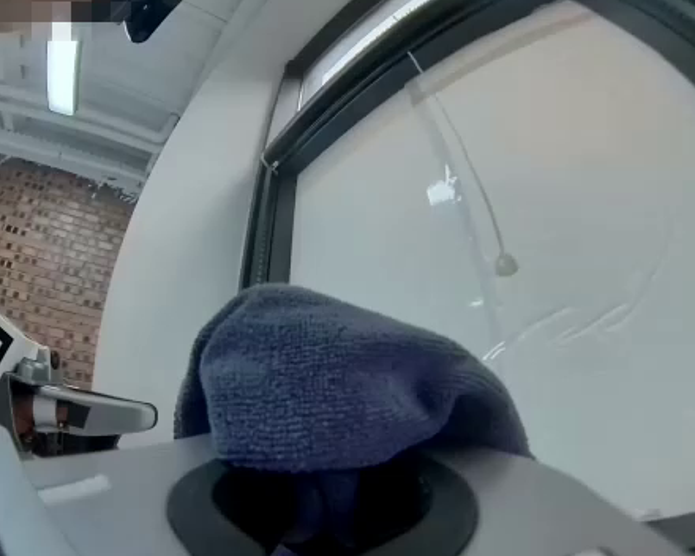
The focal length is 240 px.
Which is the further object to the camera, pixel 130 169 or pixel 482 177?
pixel 130 169

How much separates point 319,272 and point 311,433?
0.431m

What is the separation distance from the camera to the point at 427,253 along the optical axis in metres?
0.323

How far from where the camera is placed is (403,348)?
0.240 ft

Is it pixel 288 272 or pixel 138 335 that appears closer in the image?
pixel 138 335

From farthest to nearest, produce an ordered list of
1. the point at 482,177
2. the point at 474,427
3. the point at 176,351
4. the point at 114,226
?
the point at 114,226 > the point at 176,351 > the point at 482,177 > the point at 474,427

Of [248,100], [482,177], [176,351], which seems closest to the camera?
[482,177]

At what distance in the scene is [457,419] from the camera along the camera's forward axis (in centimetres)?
7.4

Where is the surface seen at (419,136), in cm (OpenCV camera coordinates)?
(12.7, -24.8, 38.8)

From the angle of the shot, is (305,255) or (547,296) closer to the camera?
(547,296)

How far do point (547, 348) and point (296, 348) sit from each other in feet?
0.830

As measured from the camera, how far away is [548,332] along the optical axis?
7.79 inches

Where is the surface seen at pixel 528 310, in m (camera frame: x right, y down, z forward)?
(0.188, 0.030, 0.218)

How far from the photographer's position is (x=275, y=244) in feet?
1.817

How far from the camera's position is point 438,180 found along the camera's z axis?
1.118ft

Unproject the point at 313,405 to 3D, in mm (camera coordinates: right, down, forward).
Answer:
(-9, 35, 60)

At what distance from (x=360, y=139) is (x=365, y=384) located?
55.7cm

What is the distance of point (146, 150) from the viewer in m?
1.340

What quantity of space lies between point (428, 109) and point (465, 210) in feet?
0.772

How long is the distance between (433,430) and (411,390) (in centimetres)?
1.6

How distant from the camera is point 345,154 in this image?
0.533m

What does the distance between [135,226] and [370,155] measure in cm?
52.2

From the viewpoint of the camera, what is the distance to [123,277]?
36.7 cm
